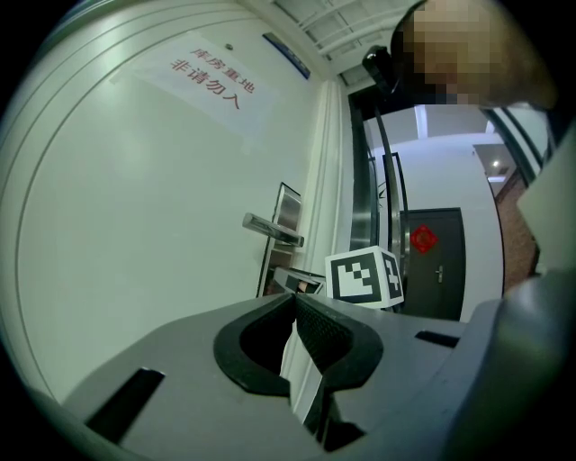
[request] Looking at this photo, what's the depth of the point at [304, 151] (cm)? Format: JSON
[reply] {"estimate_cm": 37.8}
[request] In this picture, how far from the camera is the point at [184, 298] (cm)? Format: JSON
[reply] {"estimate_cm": 16.0}
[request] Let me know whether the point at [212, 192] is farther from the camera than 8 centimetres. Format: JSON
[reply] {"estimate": true}
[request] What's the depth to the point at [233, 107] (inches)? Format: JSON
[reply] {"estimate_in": 8.4}
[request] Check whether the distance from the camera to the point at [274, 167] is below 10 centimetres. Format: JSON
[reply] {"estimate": false}
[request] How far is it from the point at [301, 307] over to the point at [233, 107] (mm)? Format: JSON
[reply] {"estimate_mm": 358}
